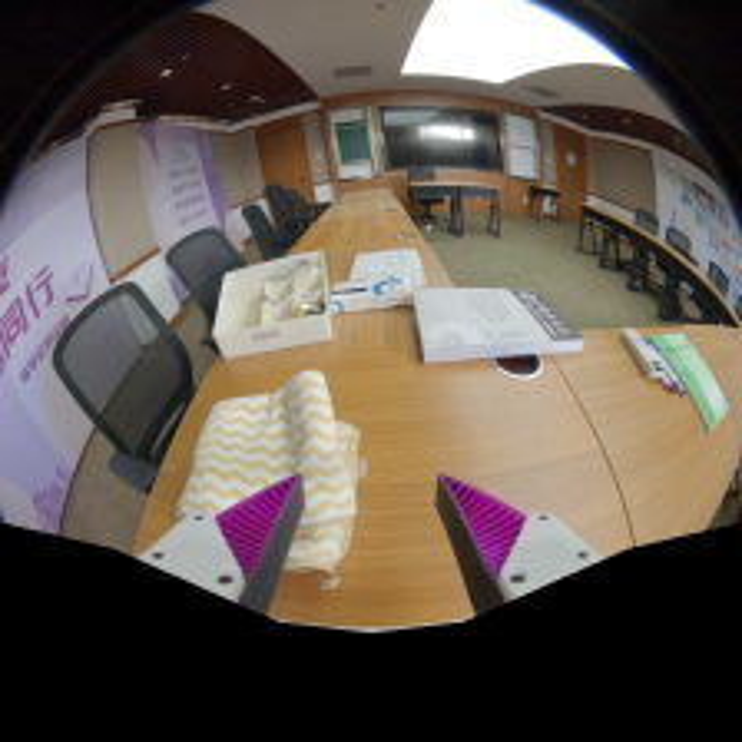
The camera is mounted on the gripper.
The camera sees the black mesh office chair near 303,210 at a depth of 2.620 meters.
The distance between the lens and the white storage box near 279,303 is 0.494 meters.
